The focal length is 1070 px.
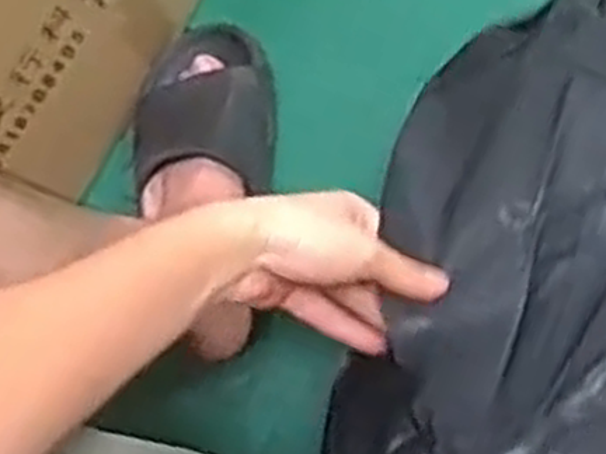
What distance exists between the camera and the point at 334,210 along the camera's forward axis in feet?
2.05

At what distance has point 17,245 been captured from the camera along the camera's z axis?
26.15 inches

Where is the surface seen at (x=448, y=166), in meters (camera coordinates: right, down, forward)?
(0.094, -0.039, 0.687)

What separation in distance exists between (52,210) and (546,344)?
1.065ft

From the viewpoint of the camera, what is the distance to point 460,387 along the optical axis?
657mm

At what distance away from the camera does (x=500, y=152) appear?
0.68 meters

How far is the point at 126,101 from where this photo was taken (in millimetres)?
1044

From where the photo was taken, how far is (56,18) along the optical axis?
2.833ft

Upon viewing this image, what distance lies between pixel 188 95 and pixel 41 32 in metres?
0.18

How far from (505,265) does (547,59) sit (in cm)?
14.7

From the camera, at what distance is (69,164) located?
1.01 m

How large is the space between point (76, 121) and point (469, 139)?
0.41m

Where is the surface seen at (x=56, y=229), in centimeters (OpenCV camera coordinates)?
(-14.7, 0.2, 71.4)

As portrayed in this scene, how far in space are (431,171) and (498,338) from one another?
118mm

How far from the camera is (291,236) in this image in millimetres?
601

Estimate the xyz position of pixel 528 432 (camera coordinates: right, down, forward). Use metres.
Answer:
(0.139, 0.128, 0.651)

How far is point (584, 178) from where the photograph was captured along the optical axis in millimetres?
668
